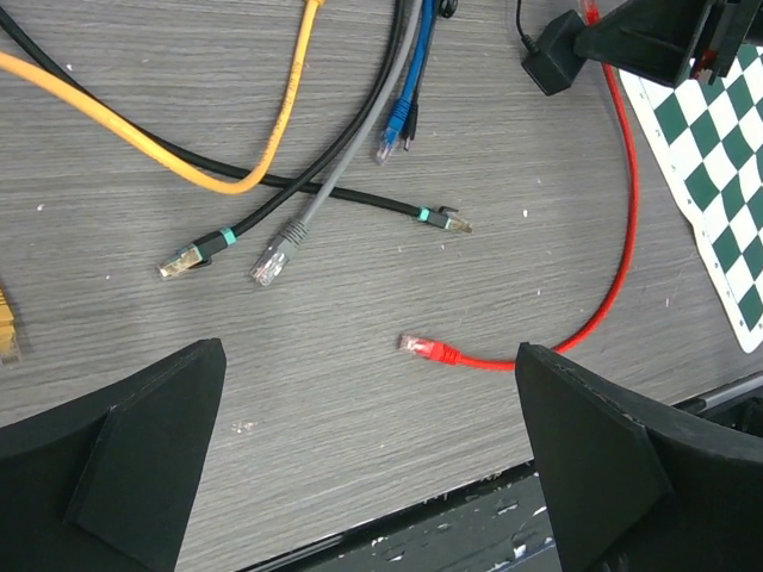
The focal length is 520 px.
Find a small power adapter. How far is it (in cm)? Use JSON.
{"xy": [551, 64], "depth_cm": 37.3}
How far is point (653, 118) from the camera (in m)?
0.461
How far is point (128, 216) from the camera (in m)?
0.272
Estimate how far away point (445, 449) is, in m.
0.364
